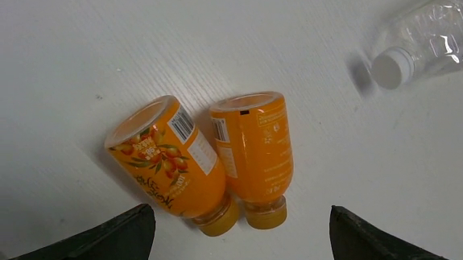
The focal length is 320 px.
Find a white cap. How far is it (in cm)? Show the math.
Position in the image: (392, 68)
Endpoints: (382, 52), (401, 84)
Apparent size = √((401 - 382)² + (84 - 52)²) = 37 px
Physical size ≈ 3.7 cm
Distance from the camera = focal length × physical size / apparent size = 320 × 3.7 / 37 = 32.0 cm
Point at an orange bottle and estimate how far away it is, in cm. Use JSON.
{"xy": [250, 121], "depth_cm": 23.5}
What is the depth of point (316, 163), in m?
0.345
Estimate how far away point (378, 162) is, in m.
0.380
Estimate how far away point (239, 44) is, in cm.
30.0
